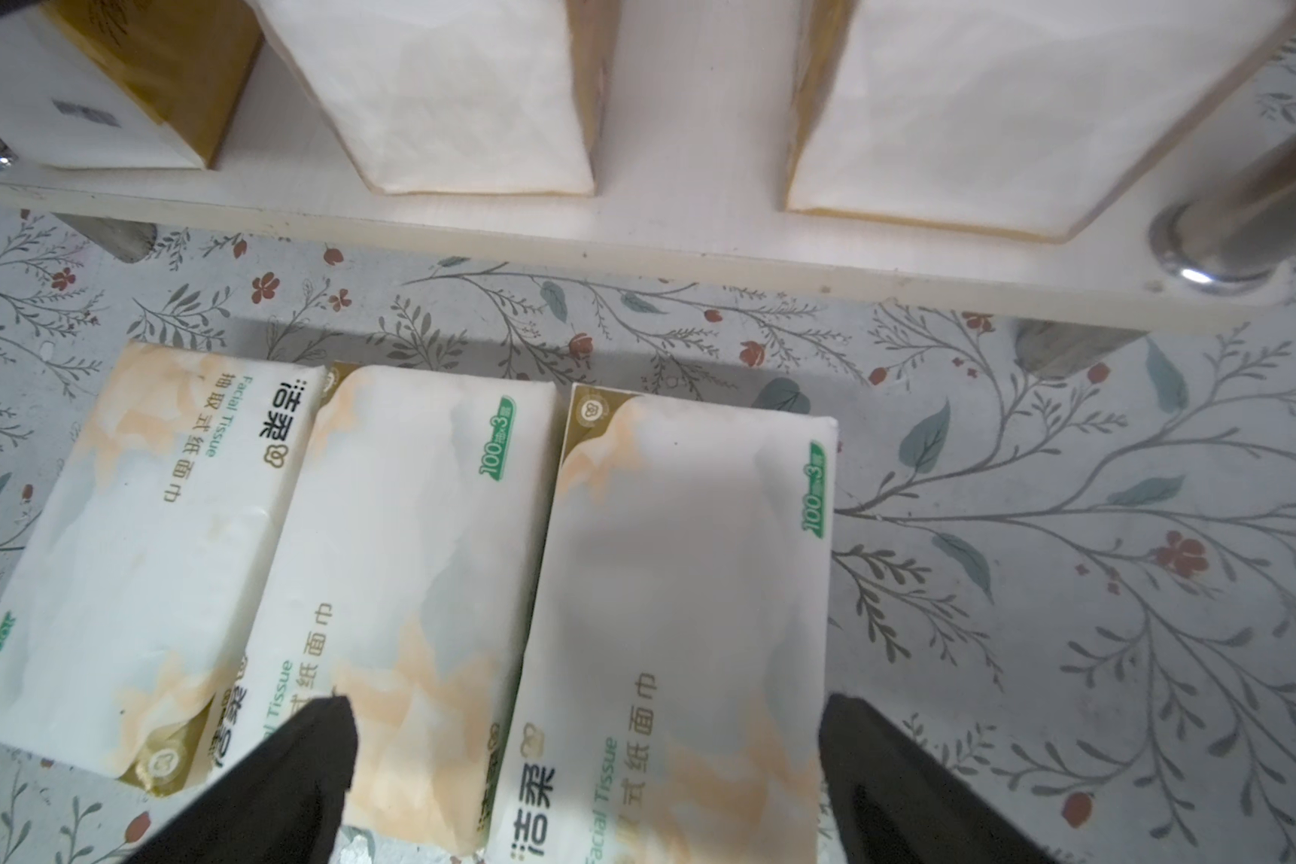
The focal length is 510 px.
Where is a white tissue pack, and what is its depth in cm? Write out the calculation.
Position in the image: (660, 779)
Endpoints: (530, 633), (823, 671)
Apparent size = sqrt((823 - 530)^2 + (671 - 633)^2) = 295 px
Real size ≈ 8.3 cm
Depth = focal length * real size / apparent size = 510 * 8.3 / 295 = 14.3 cm
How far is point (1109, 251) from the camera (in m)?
0.153
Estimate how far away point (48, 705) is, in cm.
15.8
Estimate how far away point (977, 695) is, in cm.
18.1
